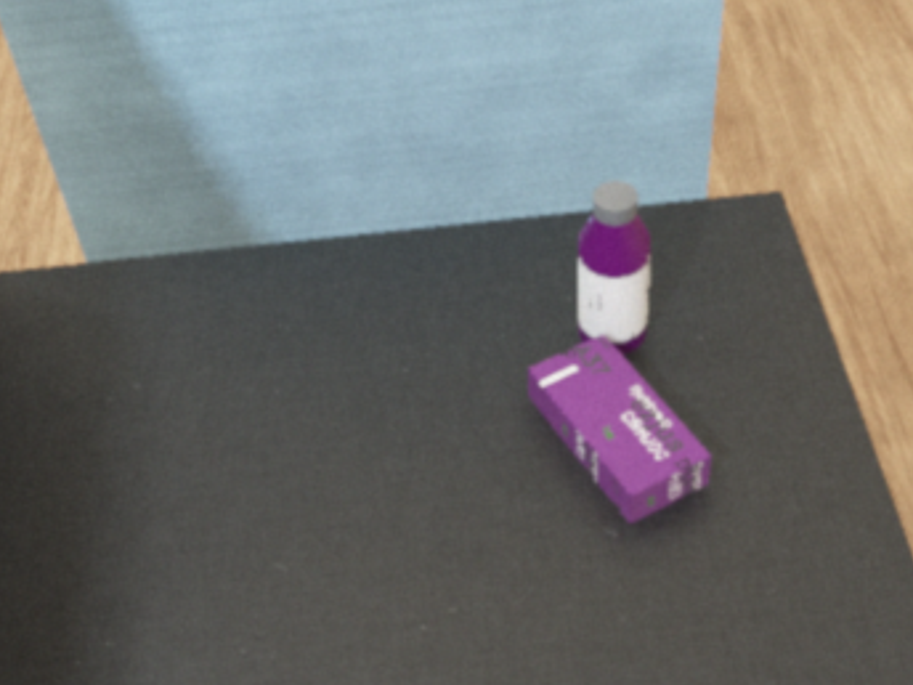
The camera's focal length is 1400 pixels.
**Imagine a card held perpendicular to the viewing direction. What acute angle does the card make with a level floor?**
43°.

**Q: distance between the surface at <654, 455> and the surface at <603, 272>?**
13.2 cm.

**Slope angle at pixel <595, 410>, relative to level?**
0°.

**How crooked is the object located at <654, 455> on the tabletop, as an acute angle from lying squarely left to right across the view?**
61°.

